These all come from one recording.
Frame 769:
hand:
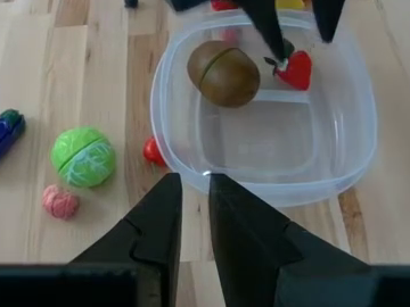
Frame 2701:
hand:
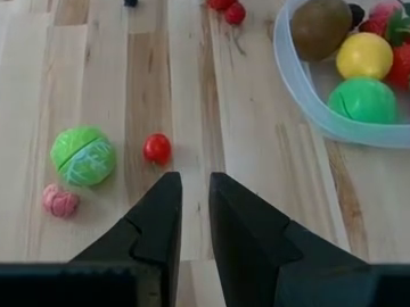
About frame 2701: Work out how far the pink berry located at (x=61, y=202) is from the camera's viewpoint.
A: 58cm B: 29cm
B
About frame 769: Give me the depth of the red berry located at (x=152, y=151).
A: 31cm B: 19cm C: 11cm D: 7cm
A
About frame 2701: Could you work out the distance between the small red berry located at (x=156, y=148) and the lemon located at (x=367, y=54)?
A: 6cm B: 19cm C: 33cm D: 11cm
B
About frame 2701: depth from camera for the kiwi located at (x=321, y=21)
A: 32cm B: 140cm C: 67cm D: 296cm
A
